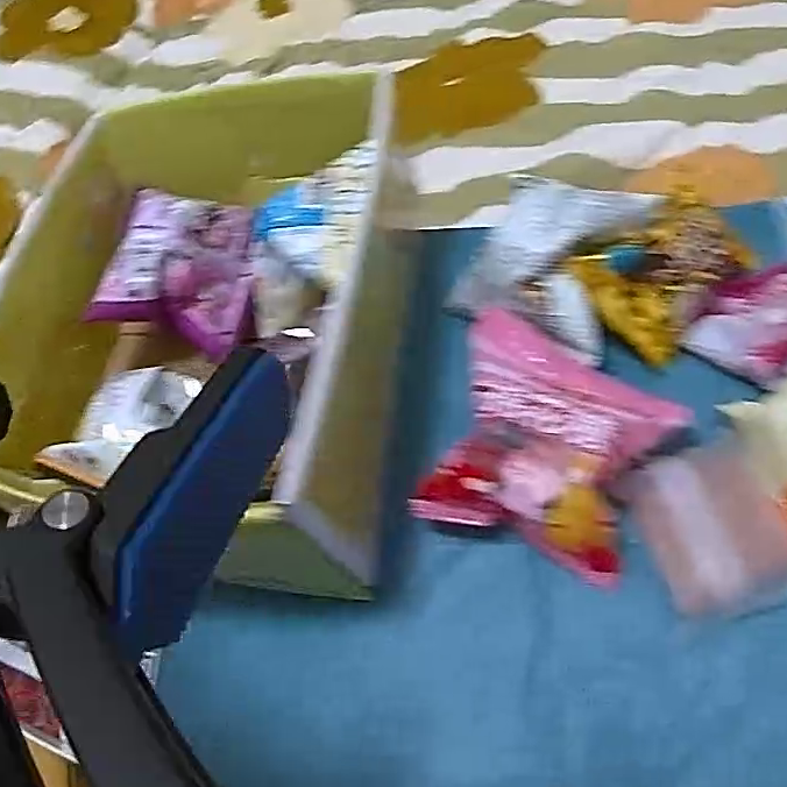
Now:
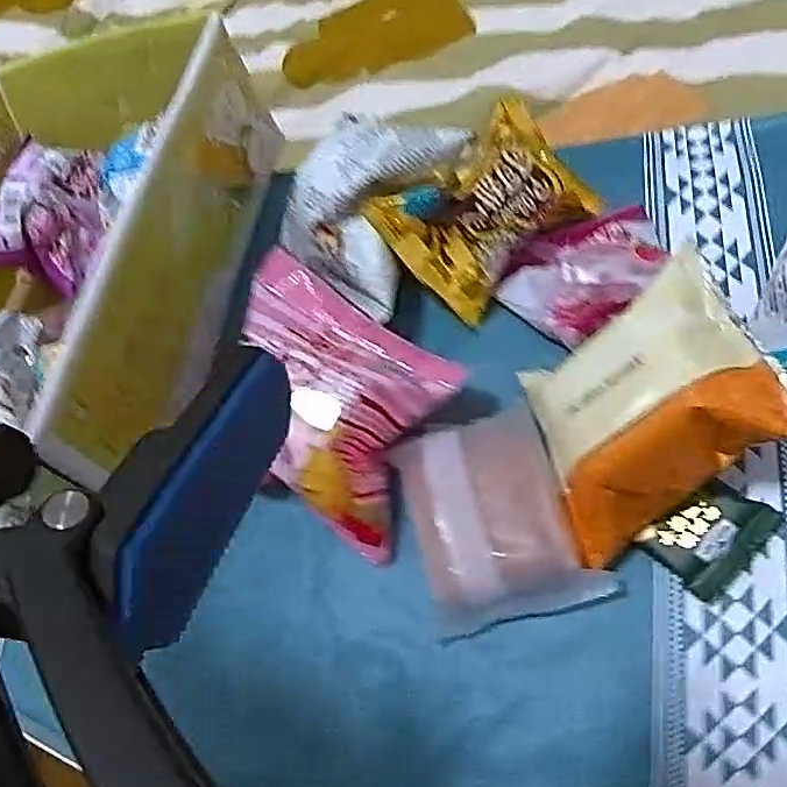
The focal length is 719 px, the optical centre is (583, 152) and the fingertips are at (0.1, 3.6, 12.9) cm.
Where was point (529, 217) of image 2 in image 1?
[716, 270]
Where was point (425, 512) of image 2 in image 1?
[664, 532]
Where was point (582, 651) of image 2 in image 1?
out of view
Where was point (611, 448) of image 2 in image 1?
out of view
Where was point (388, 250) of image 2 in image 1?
[590, 303]
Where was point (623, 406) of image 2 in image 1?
out of view
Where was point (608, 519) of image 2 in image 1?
out of view
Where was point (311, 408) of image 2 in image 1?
[569, 446]
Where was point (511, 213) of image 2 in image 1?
[701, 268]
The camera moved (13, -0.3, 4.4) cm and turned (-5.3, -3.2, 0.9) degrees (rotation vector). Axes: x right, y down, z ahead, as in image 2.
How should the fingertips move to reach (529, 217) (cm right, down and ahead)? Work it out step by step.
Match in image 1: (716, 270)
Lens distortion: small
Without the rotation = (716, 270) rotated by (5.3, 3.2, -0.9) degrees = (758, 201)
Disparity in x = 758 − 529 = 229 px
Pixels from centre = 758 − 583 = 175 px
Depth = (focal length × move right − pixels from centre × move ahead) ÷ disparity = (719 × 13 − 175 × 4.4) ÷ 229 = (9347 − 770) ÷ 229 = 8577 ÷ 229 = 37.5 cm
Right of the camera = (x − centre x) × depth ÷ focal length = (529 − 583) × 37.5 ÷ 719 = -2.8 cm
Down from the camera = (y − centre y) × depth ÷ focal length = (217 − 152) × 37.5 ÷ 719 = 3.4 cm
Offset = (right, down, depth) − fingertips = (-2.8, 3.4, 37.5) − (0.1, 3.6, 12.9) = (-2.9, -0.2, 24.6) cm
Between the fingers? no
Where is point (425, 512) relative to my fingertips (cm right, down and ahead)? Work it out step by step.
Match in image 1: (664, 532)
Lens distortion: too large to triangulate
Depth by eye ≈ 27.6 cm
Right of the camera ≈ -6.8 cm
Down from the camera ≈ 15.5 cm
Offset = (right, down, depth) − fingertips = (-6.8, 15.5, 27.6) − (0.1, 3.6, 12.9) = (-6.9, 11.9, 14.7) cm
Between the fingers? no
